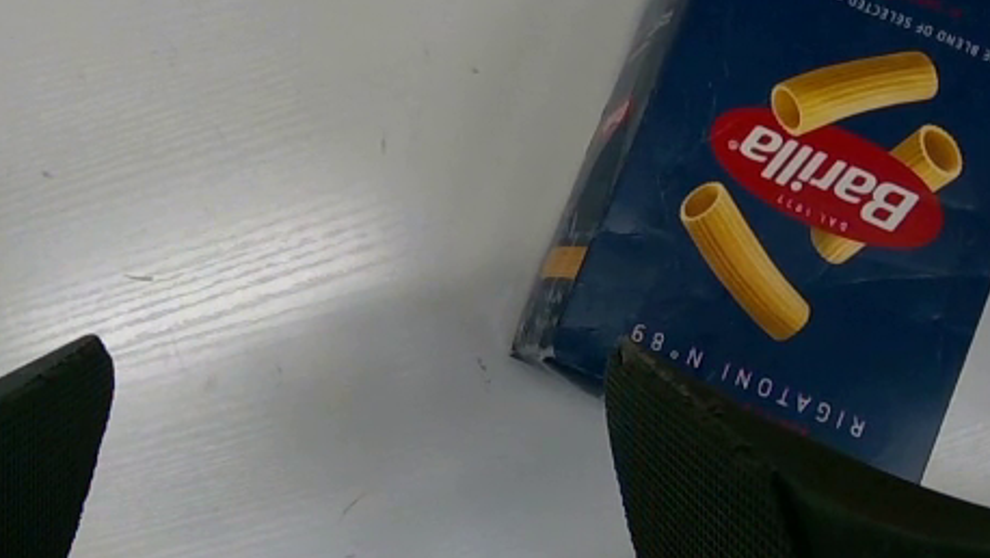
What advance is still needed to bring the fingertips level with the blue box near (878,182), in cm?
About 12.8 centimetres
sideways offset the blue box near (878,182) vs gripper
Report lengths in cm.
Right 17.8 centimetres
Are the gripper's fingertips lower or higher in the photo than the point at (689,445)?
Higher
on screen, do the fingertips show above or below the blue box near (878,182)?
Below
